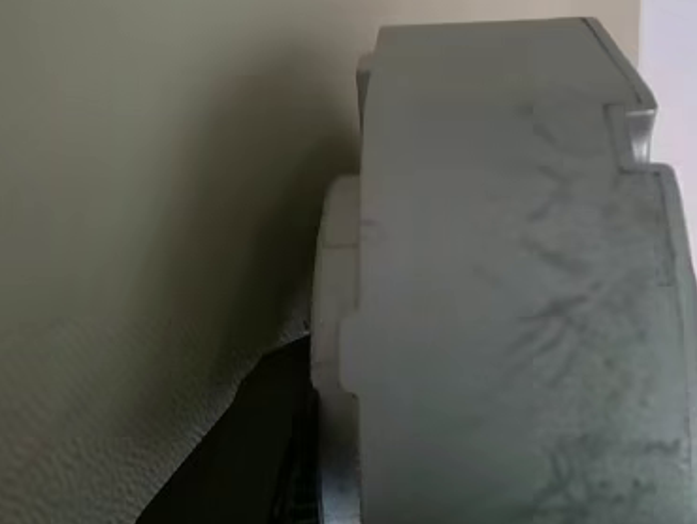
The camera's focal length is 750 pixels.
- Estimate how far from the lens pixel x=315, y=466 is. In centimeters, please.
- Pixel x=315, y=466 sits about 7.6 cm away.
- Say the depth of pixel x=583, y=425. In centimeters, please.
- It's about 6.3 cm away.
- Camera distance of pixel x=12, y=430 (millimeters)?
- 73 mm or so.
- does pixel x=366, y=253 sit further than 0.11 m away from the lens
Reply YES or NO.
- NO
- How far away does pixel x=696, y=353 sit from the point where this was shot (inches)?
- The depth is 2.5 in.
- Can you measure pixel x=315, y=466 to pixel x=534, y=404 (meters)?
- Estimated: 0.025 m.
